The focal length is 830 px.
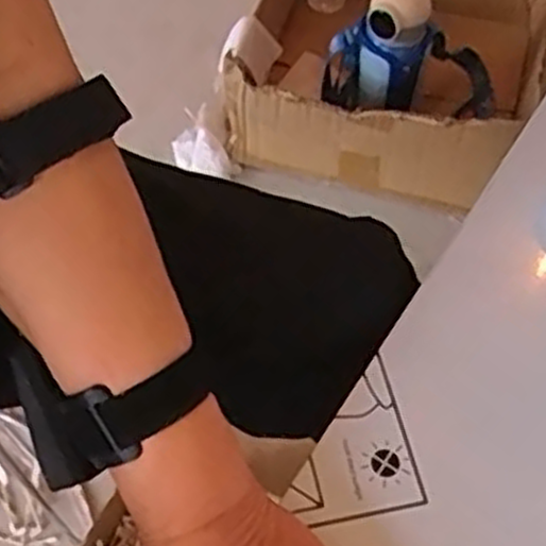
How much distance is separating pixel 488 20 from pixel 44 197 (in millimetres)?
971

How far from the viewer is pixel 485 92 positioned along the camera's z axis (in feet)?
3.62

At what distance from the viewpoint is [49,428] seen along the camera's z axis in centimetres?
37.3

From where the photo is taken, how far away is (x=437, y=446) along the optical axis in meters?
0.41

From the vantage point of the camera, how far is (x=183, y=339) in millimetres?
353

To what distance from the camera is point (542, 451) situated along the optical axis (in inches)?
16.27

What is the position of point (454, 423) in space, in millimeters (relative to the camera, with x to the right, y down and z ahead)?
(91, 77, 422)

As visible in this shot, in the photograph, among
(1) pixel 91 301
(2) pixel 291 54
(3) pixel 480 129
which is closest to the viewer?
(1) pixel 91 301

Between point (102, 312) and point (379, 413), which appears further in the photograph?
point (379, 413)

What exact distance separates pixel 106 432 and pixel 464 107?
87.0cm

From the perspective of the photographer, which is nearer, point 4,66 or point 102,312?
point 4,66

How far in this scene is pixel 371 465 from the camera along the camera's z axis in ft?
1.33

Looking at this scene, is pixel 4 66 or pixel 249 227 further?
pixel 249 227

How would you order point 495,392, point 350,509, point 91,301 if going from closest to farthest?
point 91,301
point 350,509
point 495,392

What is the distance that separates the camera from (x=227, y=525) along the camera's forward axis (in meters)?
0.35

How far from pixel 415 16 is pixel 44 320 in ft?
2.40

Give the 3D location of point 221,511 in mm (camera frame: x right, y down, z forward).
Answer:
(-22, 101, 347)

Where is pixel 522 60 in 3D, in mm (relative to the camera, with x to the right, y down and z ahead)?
(323, -276, 1112)

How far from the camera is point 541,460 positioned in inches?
16.14

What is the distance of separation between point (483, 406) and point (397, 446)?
5.4 cm

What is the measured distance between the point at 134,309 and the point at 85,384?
36mm

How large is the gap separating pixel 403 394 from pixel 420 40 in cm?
63.5

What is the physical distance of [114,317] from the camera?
329mm
